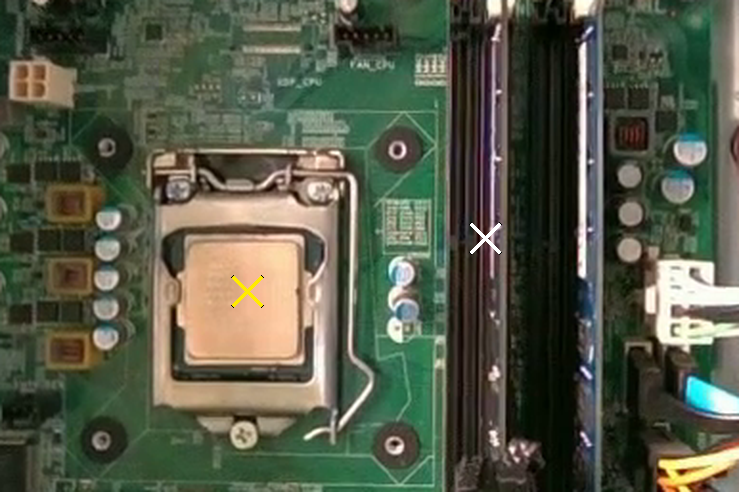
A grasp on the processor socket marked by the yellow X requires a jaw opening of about 5.0 cm.
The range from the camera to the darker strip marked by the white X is 18.5 cm.
